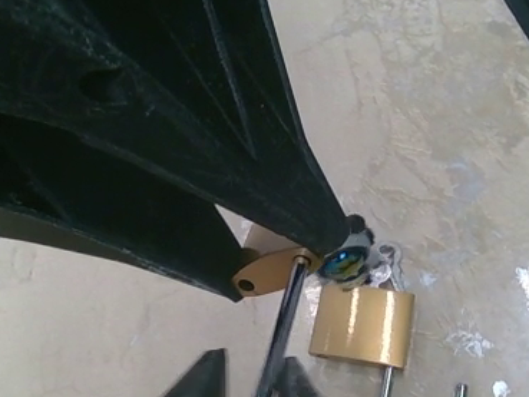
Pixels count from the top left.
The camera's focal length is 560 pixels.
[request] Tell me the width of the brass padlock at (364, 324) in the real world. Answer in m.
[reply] 0.057 meters.
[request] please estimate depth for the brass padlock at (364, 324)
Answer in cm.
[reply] 32.4 centimeters.
